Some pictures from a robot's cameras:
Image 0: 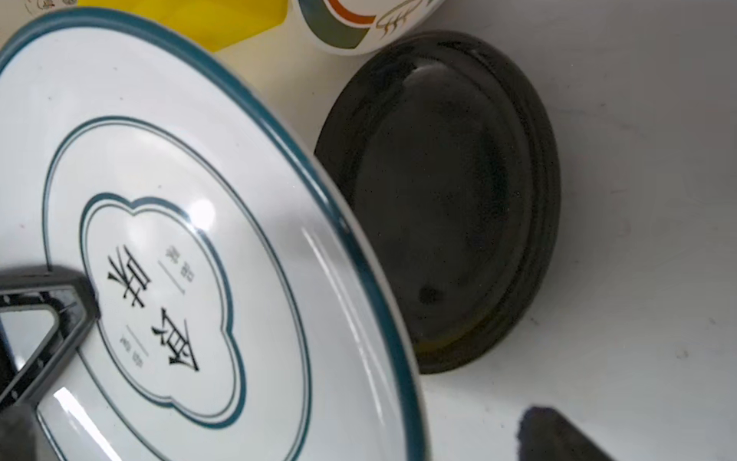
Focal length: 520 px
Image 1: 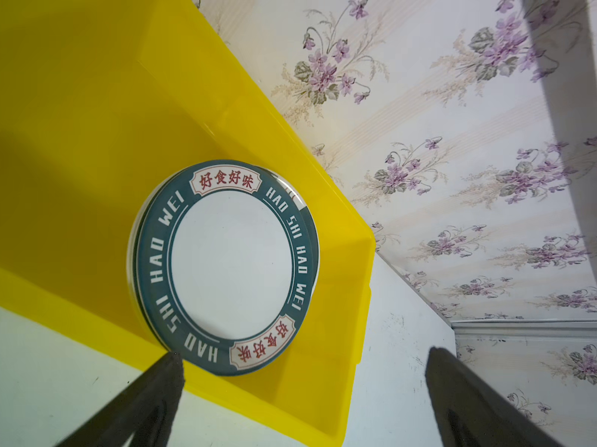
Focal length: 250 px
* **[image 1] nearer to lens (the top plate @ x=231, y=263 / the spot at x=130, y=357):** The spot at x=130, y=357.
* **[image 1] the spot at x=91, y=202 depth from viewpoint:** 22.2 cm.
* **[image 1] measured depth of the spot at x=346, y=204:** 33.3 cm.
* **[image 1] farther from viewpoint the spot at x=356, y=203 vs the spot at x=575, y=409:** The spot at x=575, y=409.
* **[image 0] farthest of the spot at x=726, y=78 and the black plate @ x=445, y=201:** The black plate @ x=445, y=201.
